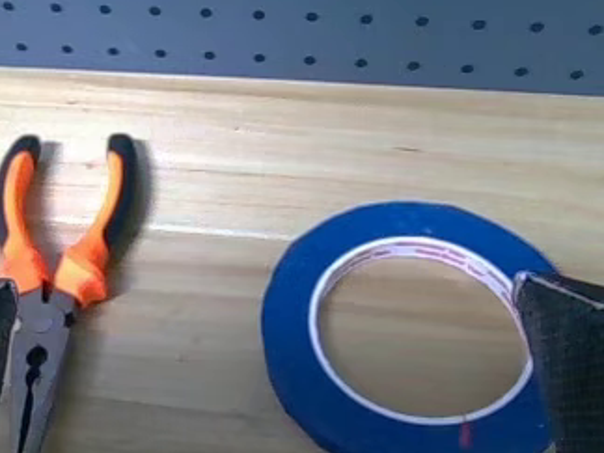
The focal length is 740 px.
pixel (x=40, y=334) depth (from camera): 254 mm.
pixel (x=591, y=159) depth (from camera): 337 mm.
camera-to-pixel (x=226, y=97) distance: 359 mm.
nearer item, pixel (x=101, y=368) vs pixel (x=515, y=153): Pixel (x=101, y=368).
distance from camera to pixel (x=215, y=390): 261 mm.
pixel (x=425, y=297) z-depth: 290 mm.
